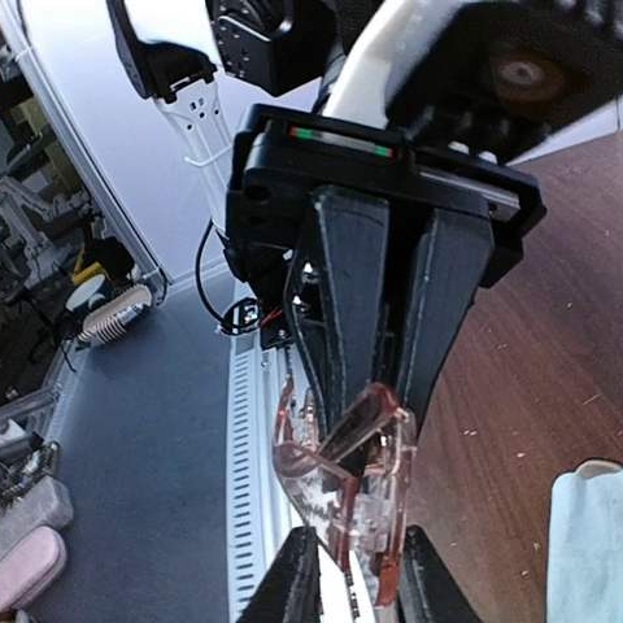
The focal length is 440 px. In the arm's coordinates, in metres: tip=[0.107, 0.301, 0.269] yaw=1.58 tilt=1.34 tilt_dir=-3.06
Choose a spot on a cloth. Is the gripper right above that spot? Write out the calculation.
Cloth: pixel (596, 526)
Where the gripper would land: (357, 544)
Gap right in the image: about 0.110 m
Gap up in the image: about 0.069 m
Image right, in the arm's axes = (cos(yaw), sin(yaw)) = (cos(1.58), sin(1.58)) = (-0.009, 1.000)
Image up, in the arm's axes = (-sin(yaw), cos(yaw)) = (-1.000, -0.009)
Move = gap right * image right + gap up * image up = 0.110 * (-0.009, 1.000) + 0.069 * (-1.000, -0.009) = (-0.070, 0.109) m
New position = tip + move = (0.107, 0.301) + (-0.070, 0.109) = (0.037, 0.410) m
Length of the move = sqrt((-0.070)^2 + 0.109^2) = 0.130 m
Lined up (within 0.02 m)? 0.130 >= 0.02, so no
